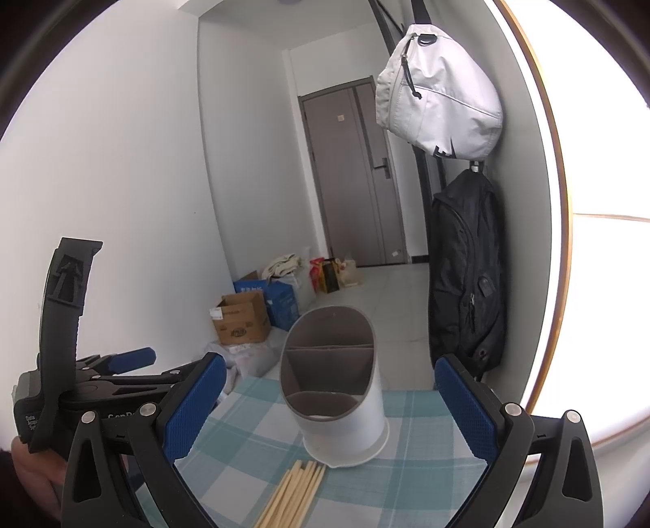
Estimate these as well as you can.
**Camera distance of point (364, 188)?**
around 238.2 centimetres

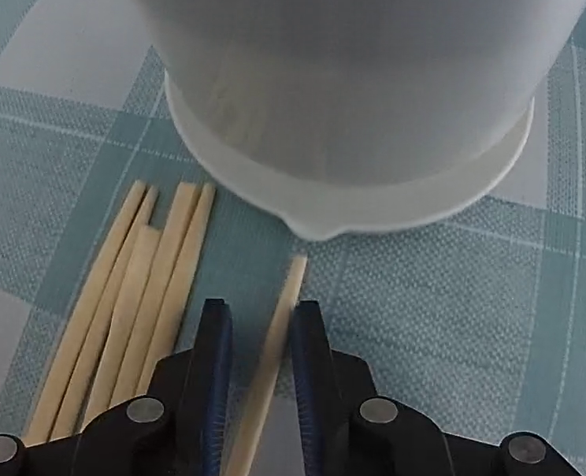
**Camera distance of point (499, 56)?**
around 6.7 centimetres

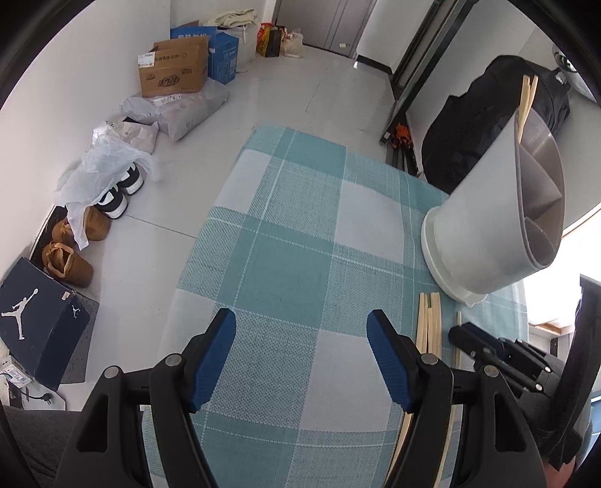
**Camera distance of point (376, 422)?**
around 13.4 centimetres

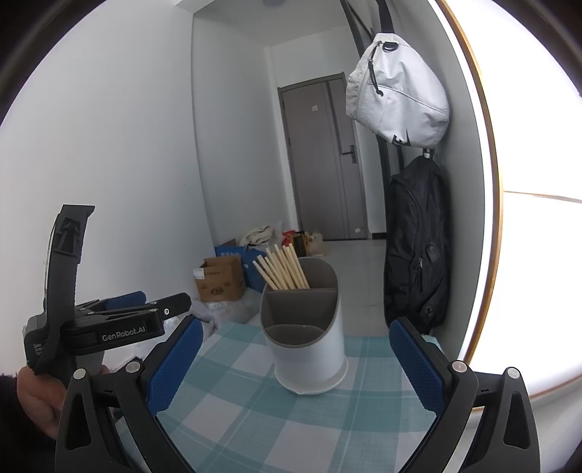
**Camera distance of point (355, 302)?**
around 128.3 centimetres

